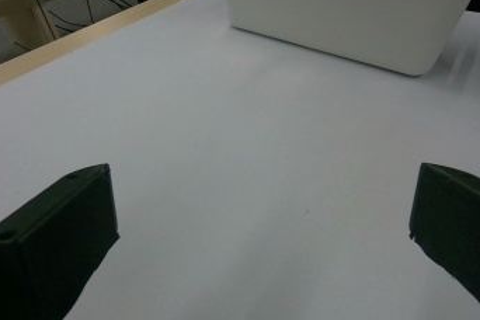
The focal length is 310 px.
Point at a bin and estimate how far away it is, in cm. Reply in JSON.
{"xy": [354, 18], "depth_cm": 32.7}
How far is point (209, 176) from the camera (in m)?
0.247
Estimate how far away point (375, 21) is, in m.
0.318
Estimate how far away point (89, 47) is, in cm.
40.4
